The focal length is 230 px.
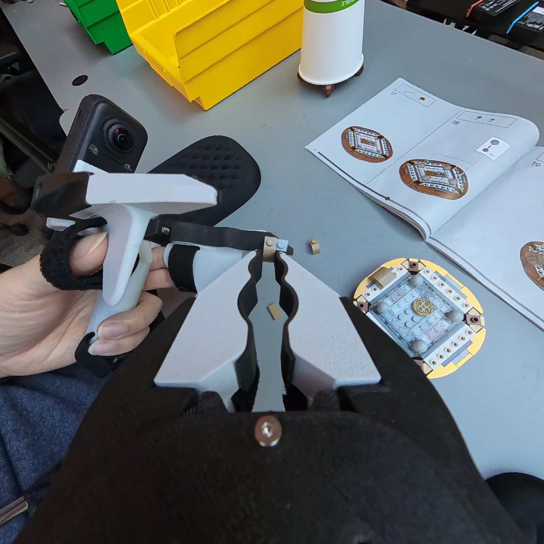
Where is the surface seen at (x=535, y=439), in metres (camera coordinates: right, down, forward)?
(0.201, 0.128, 0.174)

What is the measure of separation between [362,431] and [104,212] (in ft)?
0.43

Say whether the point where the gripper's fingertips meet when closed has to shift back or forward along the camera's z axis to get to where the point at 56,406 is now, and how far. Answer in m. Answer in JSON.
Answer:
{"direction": "forward", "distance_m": 0.024}

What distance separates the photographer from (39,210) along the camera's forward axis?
0.393ft

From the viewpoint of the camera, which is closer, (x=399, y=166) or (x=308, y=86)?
(x=399, y=166)

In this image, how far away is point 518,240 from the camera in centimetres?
22.5

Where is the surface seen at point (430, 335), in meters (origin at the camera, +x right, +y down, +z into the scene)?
(0.134, 0.054, 0.194)

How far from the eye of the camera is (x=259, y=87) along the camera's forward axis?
370 millimetres

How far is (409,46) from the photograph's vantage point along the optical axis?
0.35m

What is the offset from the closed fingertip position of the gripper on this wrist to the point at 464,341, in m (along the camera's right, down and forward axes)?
(0.160, 0.071, 0.035)

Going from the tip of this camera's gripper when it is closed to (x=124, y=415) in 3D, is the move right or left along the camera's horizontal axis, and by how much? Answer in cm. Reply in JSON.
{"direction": "left", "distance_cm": 3.5}

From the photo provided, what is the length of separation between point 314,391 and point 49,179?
5.96 inches

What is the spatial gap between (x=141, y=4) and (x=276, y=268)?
540mm

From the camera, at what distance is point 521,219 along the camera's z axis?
23.1 cm

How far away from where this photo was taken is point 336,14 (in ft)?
0.86

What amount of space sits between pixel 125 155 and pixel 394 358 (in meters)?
0.23

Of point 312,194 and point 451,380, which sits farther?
point 312,194

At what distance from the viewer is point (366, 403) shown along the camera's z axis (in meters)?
0.06

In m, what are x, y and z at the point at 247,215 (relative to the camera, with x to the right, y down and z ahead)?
(-0.030, -0.071, 0.287)

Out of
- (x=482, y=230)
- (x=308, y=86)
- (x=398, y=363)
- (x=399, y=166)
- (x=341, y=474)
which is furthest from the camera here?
(x=308, y=86)

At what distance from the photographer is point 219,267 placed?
147mm

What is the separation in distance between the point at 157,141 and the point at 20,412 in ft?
1.20

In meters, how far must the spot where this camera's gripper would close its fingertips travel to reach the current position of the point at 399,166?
0.22

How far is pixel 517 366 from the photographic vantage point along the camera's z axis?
19.1 centimetres

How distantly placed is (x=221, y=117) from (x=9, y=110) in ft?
2.79

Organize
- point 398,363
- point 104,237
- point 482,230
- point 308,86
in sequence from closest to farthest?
point 398,363 < point 104,237 < point 482,230 < point 308,86

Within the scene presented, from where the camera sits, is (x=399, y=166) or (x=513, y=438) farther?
(x=399, y=166)
